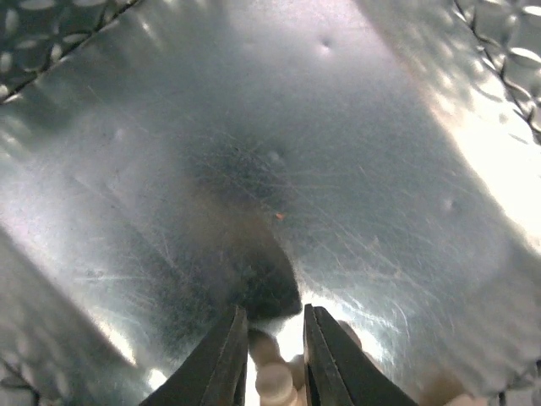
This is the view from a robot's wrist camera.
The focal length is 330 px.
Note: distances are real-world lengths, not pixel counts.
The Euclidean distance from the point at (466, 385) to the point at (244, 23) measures 13.9 centimetres.
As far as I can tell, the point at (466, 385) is 11.4 centimetres from the camera.
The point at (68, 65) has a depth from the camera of 9.0 centimetres.
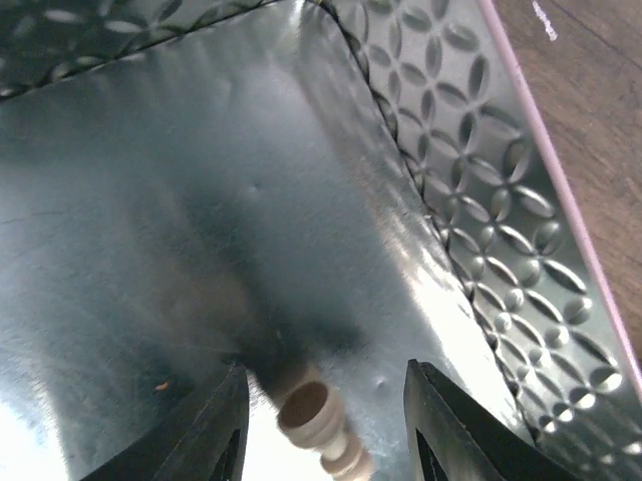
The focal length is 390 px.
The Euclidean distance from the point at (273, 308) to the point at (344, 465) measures 4.7 centimetres.
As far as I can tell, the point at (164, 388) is 9.4 centimetres from the camera.
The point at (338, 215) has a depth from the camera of 10.7 centimetres.
